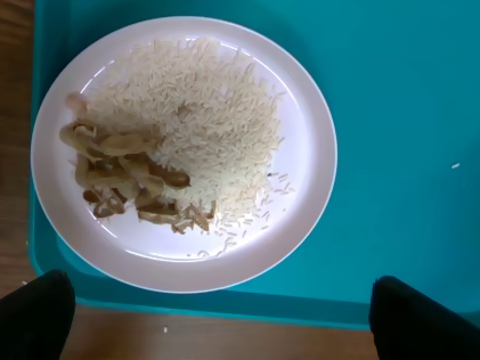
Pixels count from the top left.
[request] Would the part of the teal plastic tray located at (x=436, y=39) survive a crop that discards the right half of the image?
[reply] No.
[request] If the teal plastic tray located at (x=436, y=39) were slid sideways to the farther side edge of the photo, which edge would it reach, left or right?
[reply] Left.
